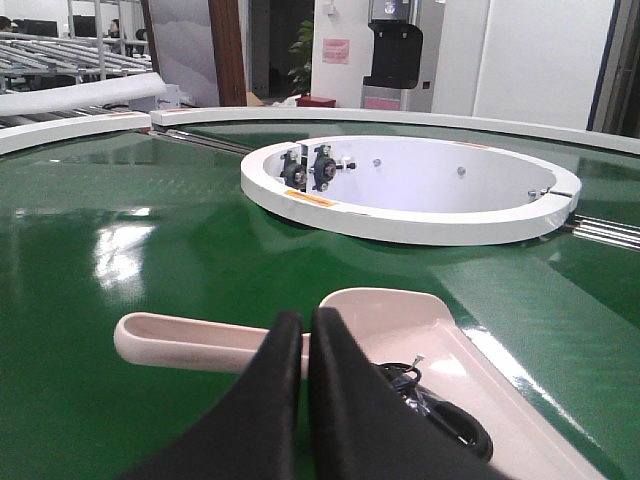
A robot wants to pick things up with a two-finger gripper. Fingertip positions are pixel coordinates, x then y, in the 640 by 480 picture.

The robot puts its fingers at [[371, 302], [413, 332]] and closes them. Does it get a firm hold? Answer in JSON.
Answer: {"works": true}

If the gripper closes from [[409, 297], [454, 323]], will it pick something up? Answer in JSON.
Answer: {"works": false, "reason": "off_balance"}

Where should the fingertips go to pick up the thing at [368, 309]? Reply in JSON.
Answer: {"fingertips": [[336, 314], [354, 325]]}

